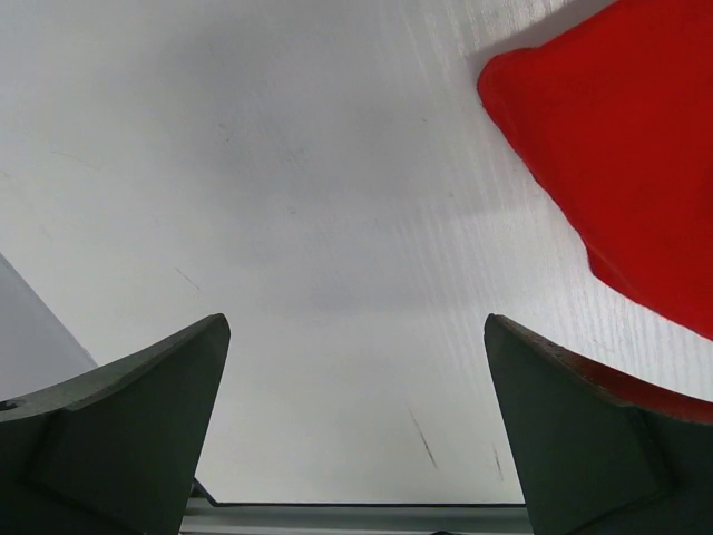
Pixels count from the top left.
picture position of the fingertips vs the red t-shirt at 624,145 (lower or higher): lower
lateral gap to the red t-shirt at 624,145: right: 4 inches
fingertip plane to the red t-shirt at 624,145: 2 inches
